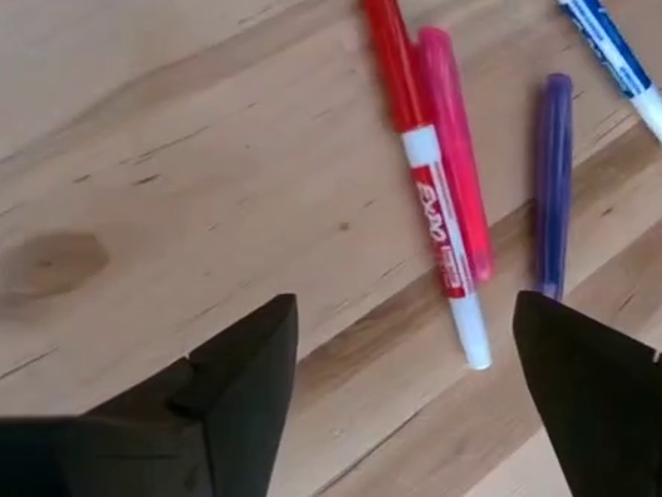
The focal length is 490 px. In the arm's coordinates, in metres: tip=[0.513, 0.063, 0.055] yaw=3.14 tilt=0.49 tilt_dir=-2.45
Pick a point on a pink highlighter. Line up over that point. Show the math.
Pink highlighter: at (436, 49)
Where the gripper would land: (334, 276)
Offset right in the image ≈ 0.031 m
Offset up in the image ≈ 0.074 m
Image right, in the arm's axes = (cos(yaw), sin(yaw)) = (cos(3.14), sin(3.14)) = (-1.000, 0.002)
Image up, in the arm's axes = (-sin(yaw), cos(yaw)) = (-0.002, -1.000)
Move = offset right * image right + offset up * image up = 0.031 * (-1.000, 0.002) + 0.074 * (-0.002, -1.000) = (-0.031, -0.074) m
Target = tip + move = (0.513, 0.063) + (-0.031, -0.074) = (0.482, -0.011) m
Length of the move = sqrt((-0.031)^2 + (-0.074)^2) = 0.080 m
Lined up before the move (within 0.02 m)? 0.080 >= 0.02, so no
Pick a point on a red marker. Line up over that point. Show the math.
Red marker: at (398, 63)
Where the gripper would land: (334, 276)
Offset right in the image ≈ 0.018 m
Offset up in the image ≈ 0.069 m
Image right, in the arm's axes = (cos(yaw), sin(yaw)) = (cos(3.14), sin(3.14)) = (-1.000, 0.002)
Image up, in the arm's axes = (-sin(yaw), cos(yaw)) = (-0.002, -1.000)
Move = offset right * image right + offset up * image up = 0.018 * (-1.000, 0.002) + 0.069 * (-0.002, -1.000) = (-0.018, -0.069) m
Target = tip + move = (0.513, 0.063) + (-0.018, -0.069) = (0.495, -0.006) m
Length of the move = sqrt((-0.018)^2 + (-0.069)^2) = 0.071 m
Lined up before the move (within 0.02 m)? 0.071 >= 0.02, so no
